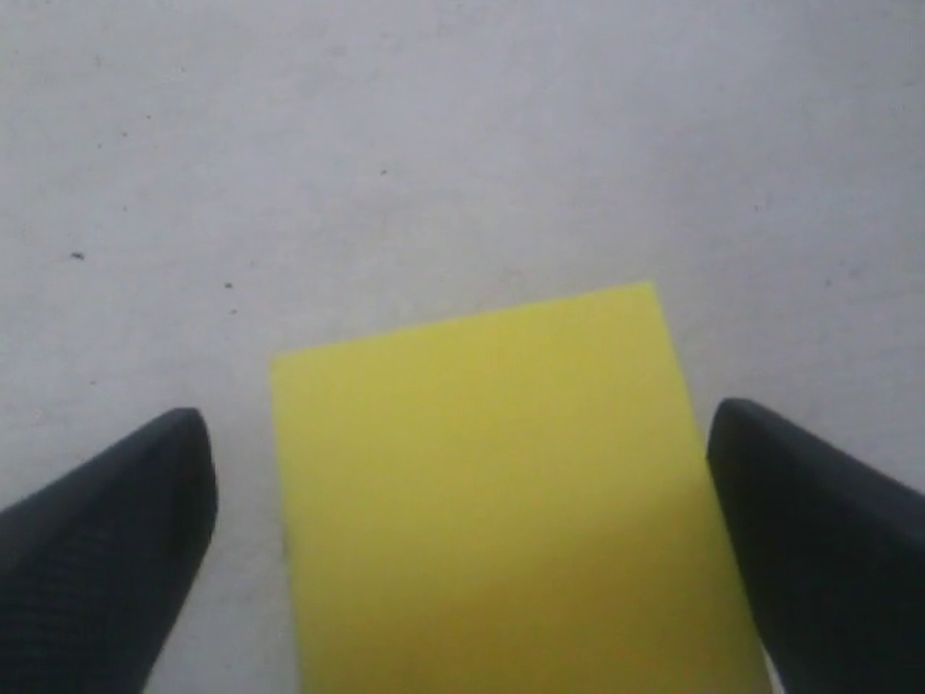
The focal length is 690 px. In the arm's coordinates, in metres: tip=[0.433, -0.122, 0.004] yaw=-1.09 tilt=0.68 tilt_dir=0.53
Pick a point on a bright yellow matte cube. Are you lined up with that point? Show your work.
Bright yellow matte cube: at (492, 493)
Where the gripper would land if lowered straight down: (450, 478)
Error right in the image: about 0.007 m
Error up in the image: about -0.005 m
Image right, in the arm's axes = (cos(yaw), sin(yaw)) = (cos(-1.09), sin(-1.09)) = (0.462, -0.887)
Image up, in the arm's axes = (-sin(yaw), cos(yaw)) = (0.887, 0.462)
Move = error right * image right + error up * image up = 0.007 * (0.462, -0.887) + (-0.005) * (0.887, 0.462) = (-0.001, -0.009) m
Target = tip + move = (0.433, -0.122) + (-0.001, -0.009) = (0.432, -0.131) m
Length of the move = sqrt((-0.001)^2 + (-0.009)^2) = 0.009 m
Lined up (within 0.02 m)? 0.009 < 0.02, so yes
